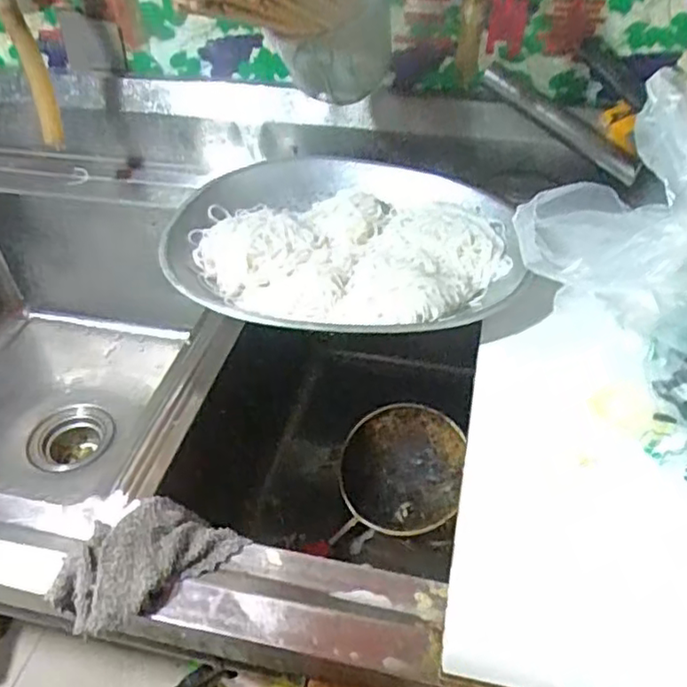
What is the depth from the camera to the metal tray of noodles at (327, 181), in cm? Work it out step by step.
Opposite edges: (158, 243), (527, 270)
Real size across the view: about 39.6 cm
Apparent size = sqrt((527 - 158)^2 + (270 - 243)^2) = 370 px
Focal length: about 650 px
Distance from the camera = focal length * real size / apparent size = 650 * 39.6 / 370 = 69.6 cm
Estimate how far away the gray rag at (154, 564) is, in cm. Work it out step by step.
Opposite edges: (74, 633), (227, 527)
Real size across the view: about 13.5 cm
Apparent size = sqrt((227 - 74)^2 + (633 - 527)^2) = 186 px
Distance from the camera = focal length * real size / apparent size = 650 * 13.5 / 186 = 47.2 cm
